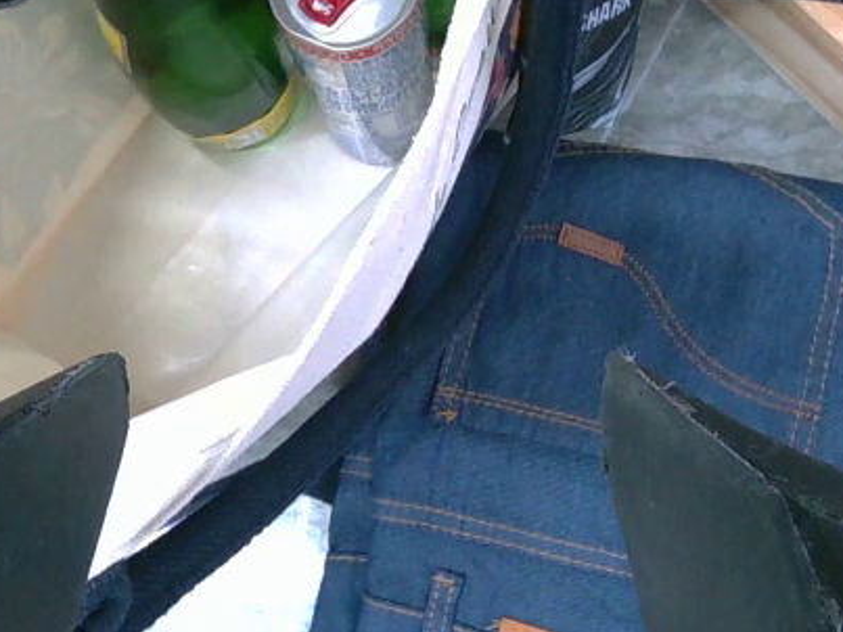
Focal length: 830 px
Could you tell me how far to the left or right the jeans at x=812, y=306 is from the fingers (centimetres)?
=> Right 18.1 centimetres.
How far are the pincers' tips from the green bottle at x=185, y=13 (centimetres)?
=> 19.5 centimetres.
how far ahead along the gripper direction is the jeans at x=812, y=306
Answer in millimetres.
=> 129 millimetres.
